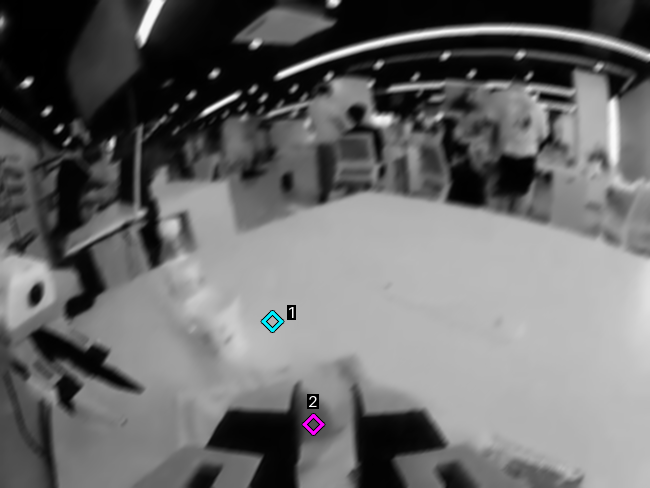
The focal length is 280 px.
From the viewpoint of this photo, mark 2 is 0.22 m away.
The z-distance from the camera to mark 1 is 0.40 m.
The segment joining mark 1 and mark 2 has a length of 0.20 m.
